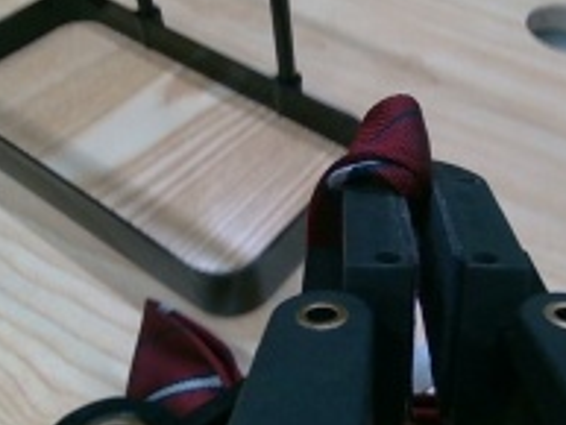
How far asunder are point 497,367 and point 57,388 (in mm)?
191

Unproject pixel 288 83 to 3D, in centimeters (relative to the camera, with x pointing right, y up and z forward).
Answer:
(0.3, 5.8, 28.4)

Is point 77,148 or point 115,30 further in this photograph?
point 115,30

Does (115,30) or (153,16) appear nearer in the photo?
(153,16)

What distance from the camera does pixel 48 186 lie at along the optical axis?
268 mm

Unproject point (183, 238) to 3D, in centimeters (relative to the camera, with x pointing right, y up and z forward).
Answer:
(-3.9, -1.0, 26.0)

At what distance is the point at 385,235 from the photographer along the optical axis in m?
0.084

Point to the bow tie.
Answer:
[382, 142]

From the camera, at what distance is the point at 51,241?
0.274 m

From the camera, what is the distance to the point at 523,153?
0.291 m

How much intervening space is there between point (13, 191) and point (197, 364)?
4.93 inches

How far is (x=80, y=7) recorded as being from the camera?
0.353 m

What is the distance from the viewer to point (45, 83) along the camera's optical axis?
327mm

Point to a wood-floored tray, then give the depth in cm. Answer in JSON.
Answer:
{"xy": [121, 136], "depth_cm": 29.9}

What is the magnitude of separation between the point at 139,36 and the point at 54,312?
0.511 feet

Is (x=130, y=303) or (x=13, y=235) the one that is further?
(x=13, y=235)

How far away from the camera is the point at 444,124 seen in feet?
1.004

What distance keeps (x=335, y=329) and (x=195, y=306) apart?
183 millimetres

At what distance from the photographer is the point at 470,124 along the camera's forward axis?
30.5 centimetres
